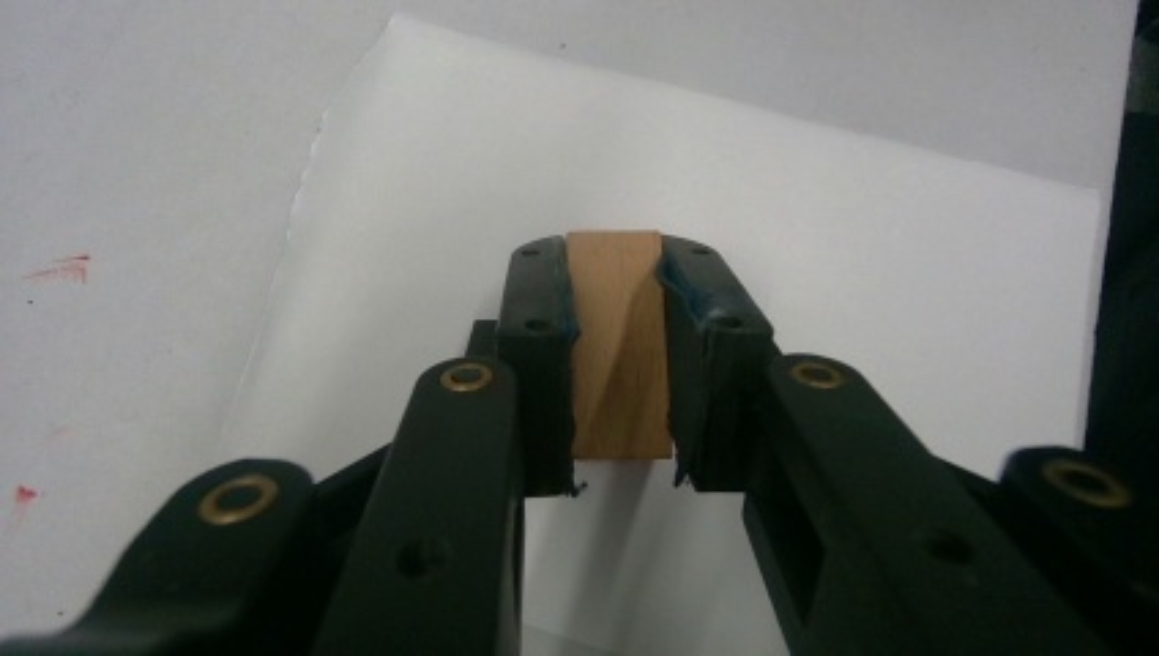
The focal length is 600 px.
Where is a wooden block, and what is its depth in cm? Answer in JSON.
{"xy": [616, 353], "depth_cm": 9.8}
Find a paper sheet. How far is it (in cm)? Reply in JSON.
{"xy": [911, 258], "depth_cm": 11.8}
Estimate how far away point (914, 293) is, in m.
0.116
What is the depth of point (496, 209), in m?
0.120
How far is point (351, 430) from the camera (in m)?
0.110
